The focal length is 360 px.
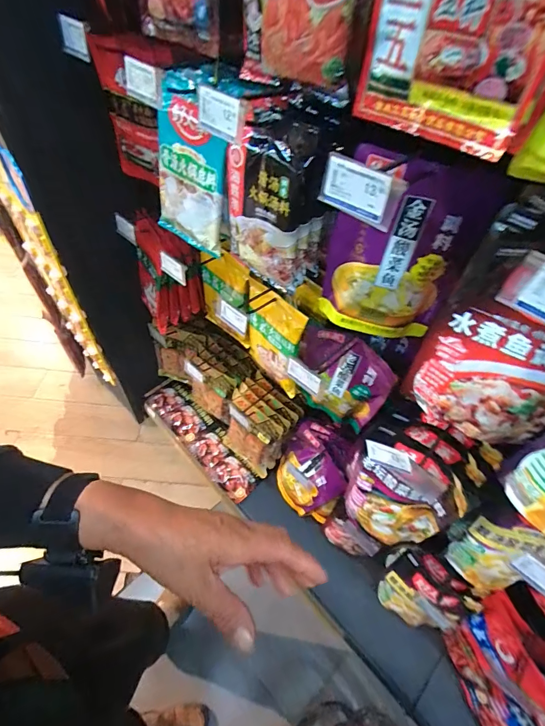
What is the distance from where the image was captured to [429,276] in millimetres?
515

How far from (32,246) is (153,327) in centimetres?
34.7

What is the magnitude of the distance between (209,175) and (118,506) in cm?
50.2

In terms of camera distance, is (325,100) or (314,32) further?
(325,100)

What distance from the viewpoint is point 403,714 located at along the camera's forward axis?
0.913m

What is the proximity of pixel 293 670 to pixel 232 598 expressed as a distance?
103.0cm

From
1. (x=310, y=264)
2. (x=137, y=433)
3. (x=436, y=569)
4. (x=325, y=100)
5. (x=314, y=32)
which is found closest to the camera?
(x=314, y=32)

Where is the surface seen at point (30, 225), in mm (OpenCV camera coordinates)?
(-520, -295, 772)

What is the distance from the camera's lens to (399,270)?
1.689 feet

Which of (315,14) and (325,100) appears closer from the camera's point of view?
(315,14)

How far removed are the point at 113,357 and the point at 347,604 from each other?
107.9 centimetres

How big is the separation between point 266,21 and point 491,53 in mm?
241

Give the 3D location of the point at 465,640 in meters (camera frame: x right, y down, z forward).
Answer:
(0.431, 0.622, 0.804)

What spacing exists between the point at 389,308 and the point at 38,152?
821mm

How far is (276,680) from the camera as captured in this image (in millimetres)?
1017

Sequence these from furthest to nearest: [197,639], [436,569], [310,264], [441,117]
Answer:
[197,639]
[436,569]
[310,264]
[441,117]

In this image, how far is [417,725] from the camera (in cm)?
89.2

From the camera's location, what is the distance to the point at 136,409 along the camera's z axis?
1.432 metres

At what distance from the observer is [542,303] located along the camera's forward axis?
269mm

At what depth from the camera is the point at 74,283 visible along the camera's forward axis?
1.064 meters

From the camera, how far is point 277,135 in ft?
1.491

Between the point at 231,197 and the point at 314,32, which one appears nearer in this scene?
the point at 314,32

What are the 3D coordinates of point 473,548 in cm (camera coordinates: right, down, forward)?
(33.9, 31.4, 60.6)
